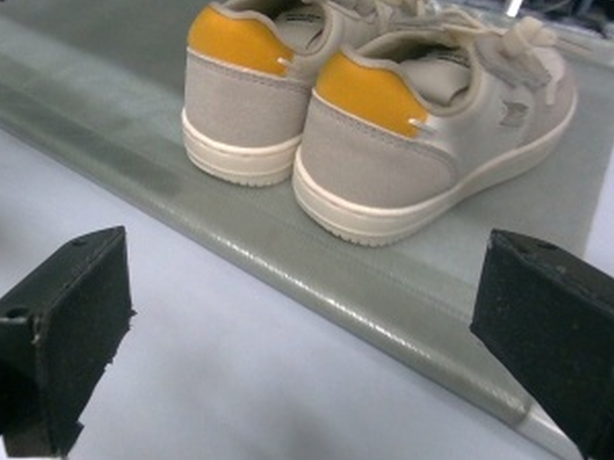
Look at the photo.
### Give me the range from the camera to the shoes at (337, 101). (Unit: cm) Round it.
Roughly 15 centimetres from the viewpoint.

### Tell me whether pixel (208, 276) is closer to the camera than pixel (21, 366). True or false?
false

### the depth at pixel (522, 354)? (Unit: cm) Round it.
Its depth is about 9 centimetres.

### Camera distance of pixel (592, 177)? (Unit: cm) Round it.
Estimated at 23 centimetres.

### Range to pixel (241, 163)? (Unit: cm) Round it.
19 centimetres or so.

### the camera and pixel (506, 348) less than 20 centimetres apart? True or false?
true

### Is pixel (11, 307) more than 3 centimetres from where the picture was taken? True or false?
true

